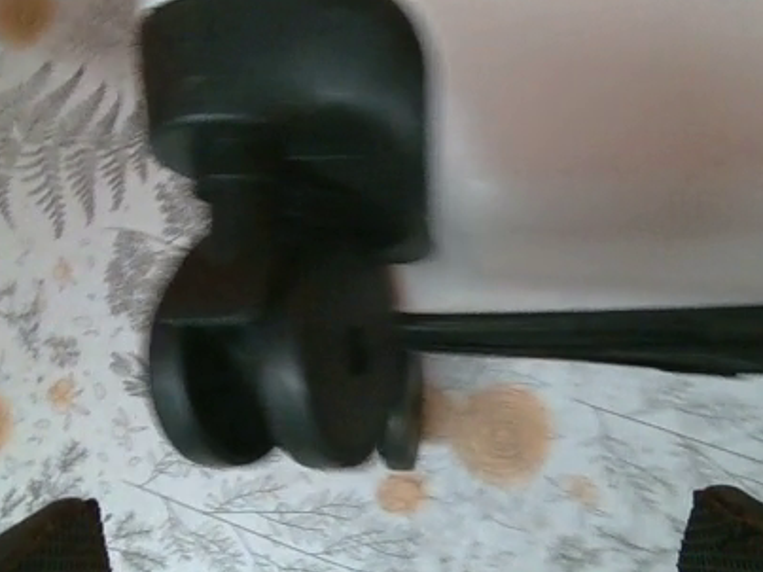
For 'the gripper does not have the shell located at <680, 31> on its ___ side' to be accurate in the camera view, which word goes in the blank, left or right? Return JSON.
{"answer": "left"}
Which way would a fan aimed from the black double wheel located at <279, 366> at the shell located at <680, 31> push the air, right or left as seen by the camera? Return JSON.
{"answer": "right"}
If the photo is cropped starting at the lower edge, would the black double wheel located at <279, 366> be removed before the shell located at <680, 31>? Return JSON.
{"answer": "yes"}
